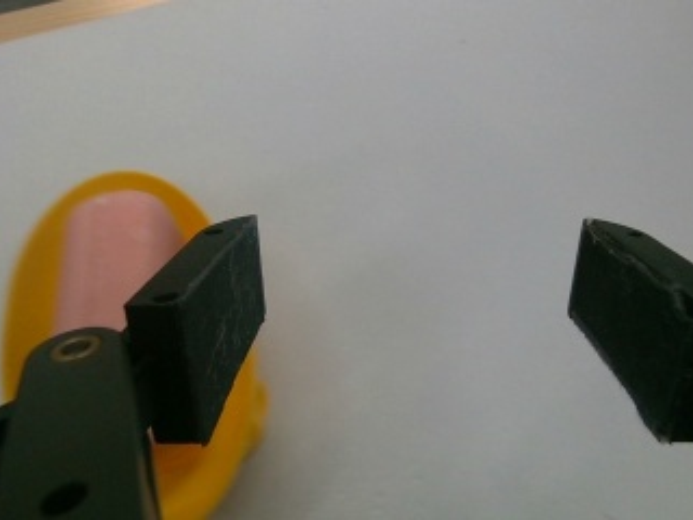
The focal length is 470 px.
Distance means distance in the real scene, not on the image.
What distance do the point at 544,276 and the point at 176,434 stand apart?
0.199 metres

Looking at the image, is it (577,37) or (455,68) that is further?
(577,37)

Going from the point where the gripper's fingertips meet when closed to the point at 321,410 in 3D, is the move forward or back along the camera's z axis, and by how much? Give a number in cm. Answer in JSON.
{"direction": "forward", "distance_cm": 8.8}

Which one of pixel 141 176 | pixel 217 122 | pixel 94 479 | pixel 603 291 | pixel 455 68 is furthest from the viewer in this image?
pixel 455 68

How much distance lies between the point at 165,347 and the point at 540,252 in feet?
0.679

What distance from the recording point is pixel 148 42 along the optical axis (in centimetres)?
30.8

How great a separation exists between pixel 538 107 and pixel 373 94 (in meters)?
0.107

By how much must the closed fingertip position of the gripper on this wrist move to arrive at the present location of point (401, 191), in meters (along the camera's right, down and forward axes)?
(0.016, -0.033, 0.148)

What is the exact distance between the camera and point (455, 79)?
304mm

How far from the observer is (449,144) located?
274 mm

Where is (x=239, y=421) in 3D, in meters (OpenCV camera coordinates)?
(-0.032, 0.049, 0.145)

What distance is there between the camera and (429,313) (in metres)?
0.219

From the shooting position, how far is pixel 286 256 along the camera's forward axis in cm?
23.2

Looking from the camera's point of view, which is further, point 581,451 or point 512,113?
point 512,113

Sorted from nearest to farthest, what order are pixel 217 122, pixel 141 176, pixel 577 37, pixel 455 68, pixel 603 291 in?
pixel 603 291
pixel 141 176
pixel 217 122
pixel 455 68
pixel 577 37

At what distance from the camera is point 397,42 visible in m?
0.320

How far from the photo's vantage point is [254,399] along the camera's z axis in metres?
0.151

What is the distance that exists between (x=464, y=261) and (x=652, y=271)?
0.156 metres

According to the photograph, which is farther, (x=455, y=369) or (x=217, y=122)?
(x=217, y=122)

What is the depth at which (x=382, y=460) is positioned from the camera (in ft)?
0.609

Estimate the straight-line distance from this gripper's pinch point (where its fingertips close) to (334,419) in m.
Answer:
0.113

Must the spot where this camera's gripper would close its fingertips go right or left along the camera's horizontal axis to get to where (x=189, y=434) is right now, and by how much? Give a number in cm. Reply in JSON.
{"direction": "left", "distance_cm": 4.0}

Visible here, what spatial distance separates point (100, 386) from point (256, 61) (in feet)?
0.914

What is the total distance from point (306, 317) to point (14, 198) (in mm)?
157

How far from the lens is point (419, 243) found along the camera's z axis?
0.781 ft

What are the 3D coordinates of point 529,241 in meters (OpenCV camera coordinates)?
(0.097, -0.010, 0.240)

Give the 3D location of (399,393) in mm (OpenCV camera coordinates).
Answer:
(23, 57, 199)
